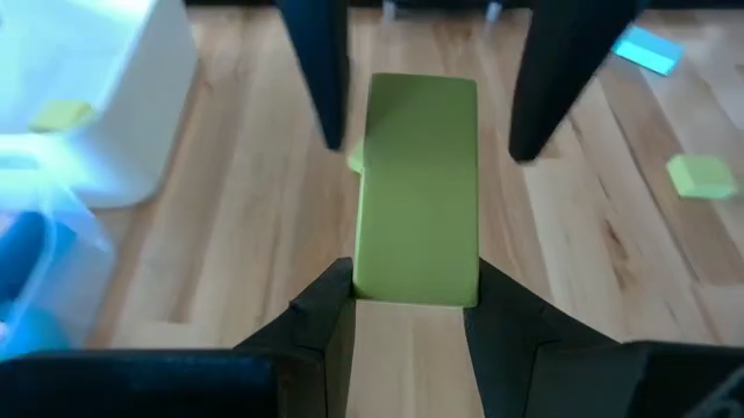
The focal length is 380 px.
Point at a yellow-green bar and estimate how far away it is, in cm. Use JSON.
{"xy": [416, 226], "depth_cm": 8.9}
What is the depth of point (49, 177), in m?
0.224
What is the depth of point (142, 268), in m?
0.241
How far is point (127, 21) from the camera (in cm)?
31.2
